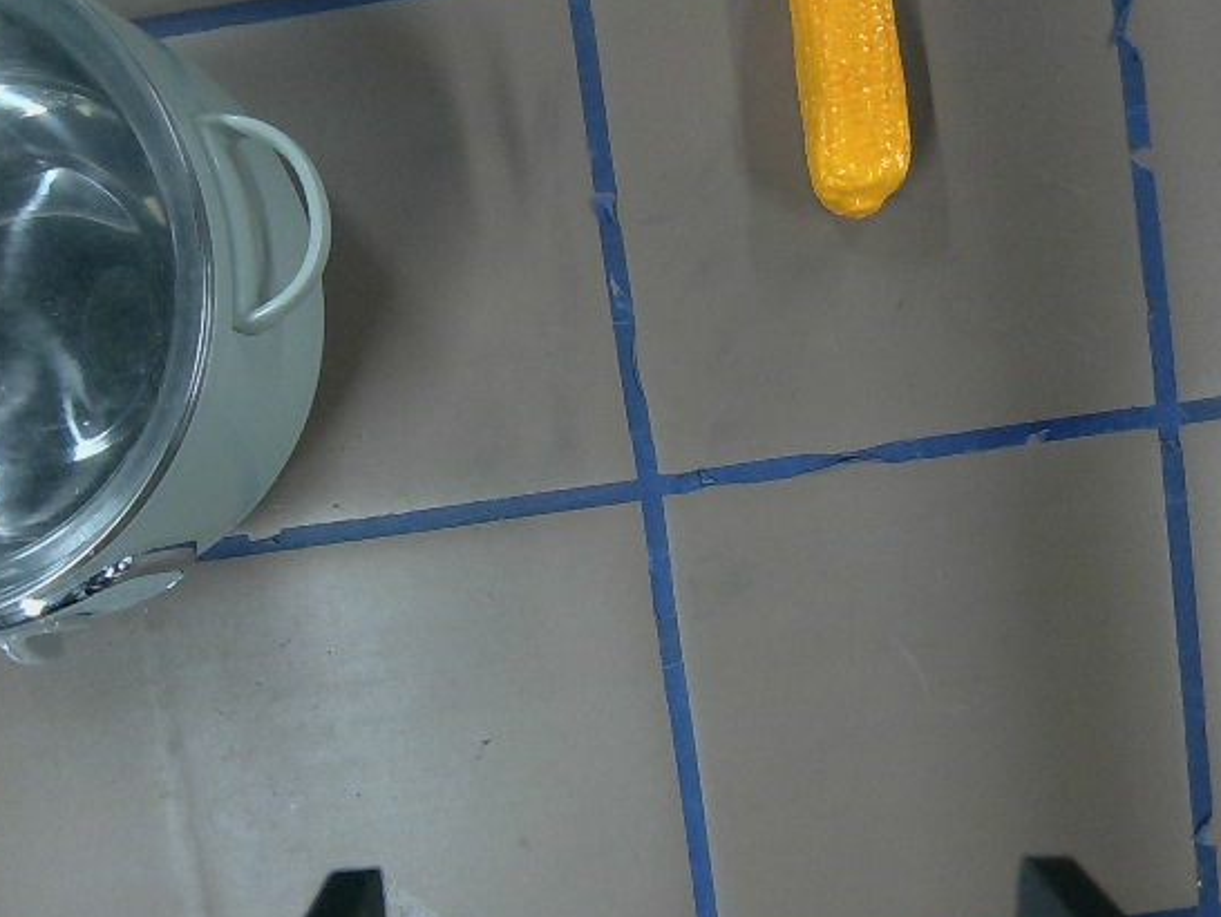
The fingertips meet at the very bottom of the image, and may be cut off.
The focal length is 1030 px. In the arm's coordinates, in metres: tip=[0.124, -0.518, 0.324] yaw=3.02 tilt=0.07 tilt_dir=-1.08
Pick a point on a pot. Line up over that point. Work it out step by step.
Pot: at (54, 312)
Where the gripper would land: (676, 614)
Offset right in the image ≈ -0.232 m
Offset up in the image ≈ 0.130 m
Image right, in the arm's axes = (cos(yaw), sin(yaw)) = (cos(3.02), sin(3.02)) = (-0.993, 0.121)
Image up, in the arm's axes = (-sin(yaw), cos(yaw)) = (-0.121, -0.993)
Move = offset right * image right + offset up * image up = -0.232 * (-0.993, 0.121) + 0.130 * (-0.121, -0.993) = (0.215, -0.157) m
Target = tip + move = (0.124, -0.518) + (0.215, -0.157) = (0.339, -0.675) m
Length of the move = sqrt(0.215^2 + (-0.157)^2) = 0.266 m
Lined up before moving (within 0.02 m)? 0.266 >= 0.02, so no
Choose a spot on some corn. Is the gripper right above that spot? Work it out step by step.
Corn: at (848, 88)
Where the gripper would land: (676, 614)
Offset right in the image ≈ 0.074 m
Offset up in the image ≈ 0.222 m
Image right, in the arm's axes = (cos(yaw), sin(yaw)) = (cos(3.02), sin(3.02)) = (-0.993, 0.121)
Image up, in the arm's axes = (-sin(yaw), cos(yaw)) = (-0.121, -0.993)
Move = offset right * image right + offset up * image up = 0.074 * (-0.993, 0.121) + 0.222 * (-0.121, -0.993) = (-0.100, -0.211) m
Target = tip + move = (0.124, -0.518) + (-0.100, -0.211) = (0.024, -0.729) m
Length of the move = sqrt((-0.100)^2 + (-0.211)^2) = 0.233 m
Lined up (within 0.02 m)? 0.233 >= 0.02, so no
